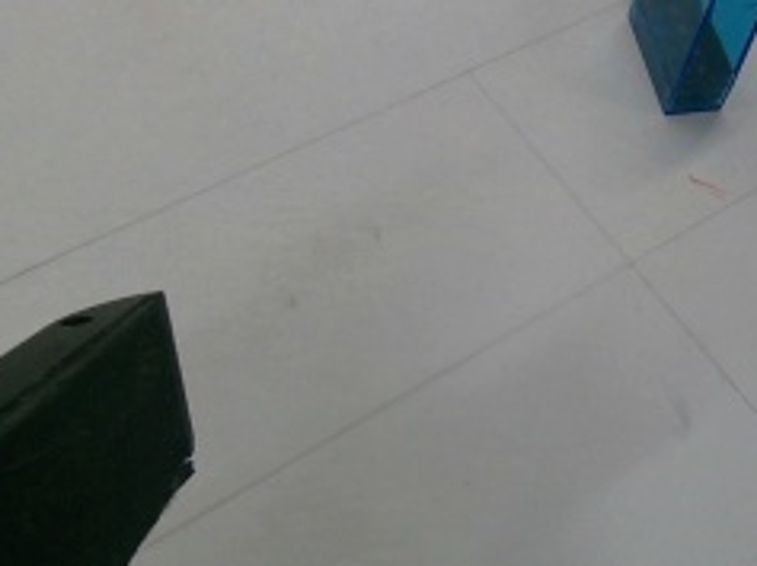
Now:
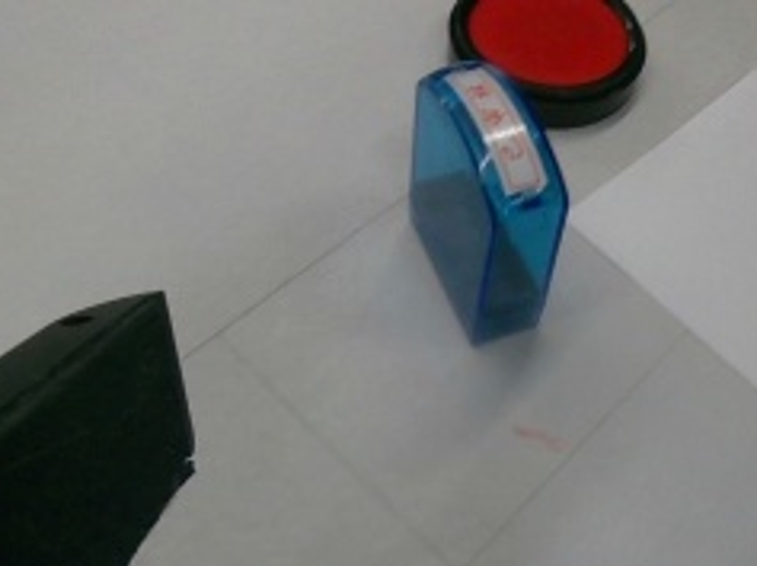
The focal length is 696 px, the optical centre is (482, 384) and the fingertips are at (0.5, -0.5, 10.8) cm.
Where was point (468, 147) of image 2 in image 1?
out of view
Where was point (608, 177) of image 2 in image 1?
out of view
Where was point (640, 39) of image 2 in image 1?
out of view
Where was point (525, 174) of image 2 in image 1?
out of view
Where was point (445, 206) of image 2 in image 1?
[660, 5]
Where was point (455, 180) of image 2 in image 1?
out of view
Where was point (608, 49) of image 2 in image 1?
out of view
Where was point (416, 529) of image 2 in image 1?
[602, 227]
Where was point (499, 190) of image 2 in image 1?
out of view
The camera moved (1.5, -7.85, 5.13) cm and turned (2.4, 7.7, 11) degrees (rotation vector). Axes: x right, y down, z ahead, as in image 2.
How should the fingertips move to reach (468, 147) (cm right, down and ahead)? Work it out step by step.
In image 1: out of view, so can't triangulate
Estimated depth: about 15.2 cm
Right of the camera = (x - centre x) * depth / focal length = (468 - 482) * 15.2 / 696 = -0.3 cm
Down from the camera = (y - centre y) * depth / focal length = (147 - 384) * 15.2 / 696 = -5.2 cm
From the fingertips = (right, down, depth) - fingertips = (-0.3, -5.2, 15.2) - (0.5, -0.5, 10.8) = (-0.8, -4.7, 4.4) cm
Between the fingers? no
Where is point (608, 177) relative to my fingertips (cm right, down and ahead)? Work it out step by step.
In image 1: out of view, so can't triangulate
Estimated depth: about 22.6 cm
Right of the camera = (x - centre x) * depth / focal length = (608 - 482) * 22.6 / 696 = 4.1 cm
Down from the camera = (y - centre y) * depth / focal length = (177 - 384) * 22.6 / 696 = -6.7 cm
From the fingertips = (right, down, depth) - fingertips = (4.1, -6.7, 22.6) - (0.5, -0.5, 10.8) = (3.6, -6.2, 11.8) cm
Between the fingers? no
